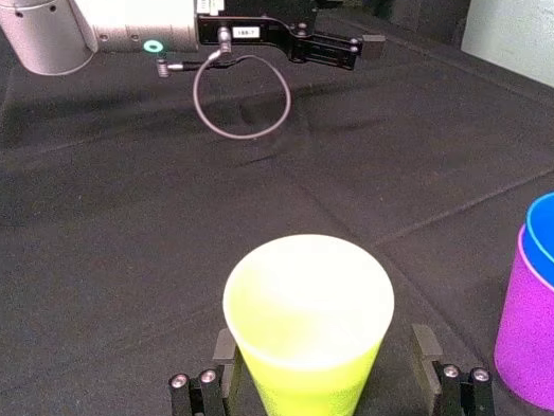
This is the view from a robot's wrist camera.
What's the spatial distance between the spot at pixel [16, 185] and the yellow-green cup at [310, 330] in cm? Digits only.
Answer: 32.2
How far is the spot at pixel [136, 347] from me, looking through this camera in cm? Digits only.
Answer: 23.9
How far is the spot at pixel [535, 210] from me, looking through this camera in cm? Digits only.
Answer: 17.1
Ranking the spot at pixel [9, 407] and the spot at pixel [297, 264] by distance from the camera, which comes out farther?
Answer: spot at pixel [9, 407]
Distance, the spot at pixel [358, 109] to the spot at pixel [136, 347] in cm? Digits only.
Answer: 33.3
Which of the spot at pixel [358, 109] and the yellow-green cup at [310, 330] is at the greater distance from the camera?
Answer: spot at pixel [358, 109]
